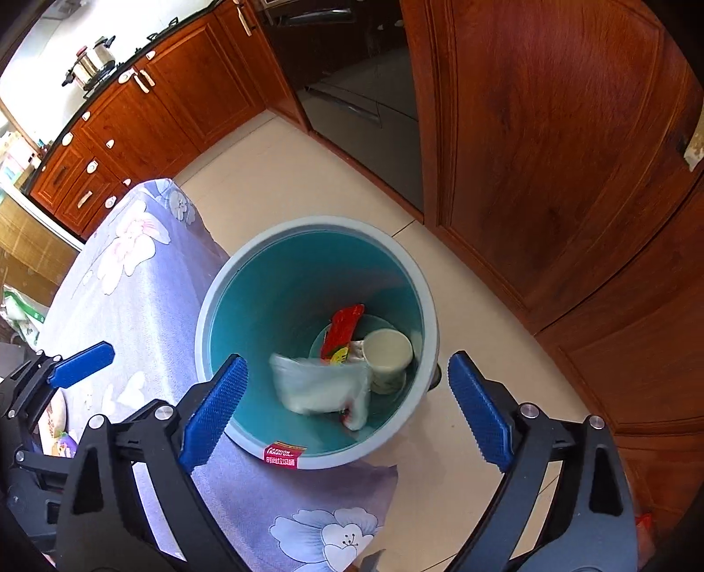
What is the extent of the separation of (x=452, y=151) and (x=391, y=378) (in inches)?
13.78

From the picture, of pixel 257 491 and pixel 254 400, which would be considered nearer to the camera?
pixel 257 491

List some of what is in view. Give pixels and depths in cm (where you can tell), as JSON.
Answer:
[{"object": "red wrapper", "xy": [343, 326], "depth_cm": 40.9}, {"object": "white paper cup", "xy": [390, 352], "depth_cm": 35.7}, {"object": "white paper towel", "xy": [321, 383]}, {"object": "purple flowered cloth", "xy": [132, 286], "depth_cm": 23.6}]

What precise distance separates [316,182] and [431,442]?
2.882ft

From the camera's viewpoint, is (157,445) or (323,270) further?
(323,270)

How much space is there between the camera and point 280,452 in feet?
0.610

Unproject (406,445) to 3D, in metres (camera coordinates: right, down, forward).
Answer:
(0.132, 0.369, 0.529)

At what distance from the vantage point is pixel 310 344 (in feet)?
1.540

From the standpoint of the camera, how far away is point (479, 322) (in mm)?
590

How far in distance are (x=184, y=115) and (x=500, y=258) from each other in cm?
138.2

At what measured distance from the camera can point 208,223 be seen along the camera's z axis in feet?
3.252

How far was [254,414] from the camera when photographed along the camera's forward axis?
0.827ft

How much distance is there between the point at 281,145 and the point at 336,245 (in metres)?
1.025

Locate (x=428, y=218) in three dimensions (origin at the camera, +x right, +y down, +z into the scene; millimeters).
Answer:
(183, -147, 588)

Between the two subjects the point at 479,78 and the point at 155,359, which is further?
the point at 479,78

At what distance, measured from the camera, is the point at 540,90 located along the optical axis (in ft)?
0.530

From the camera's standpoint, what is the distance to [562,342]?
1.251ft

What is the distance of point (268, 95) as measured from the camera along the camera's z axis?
98.4cm
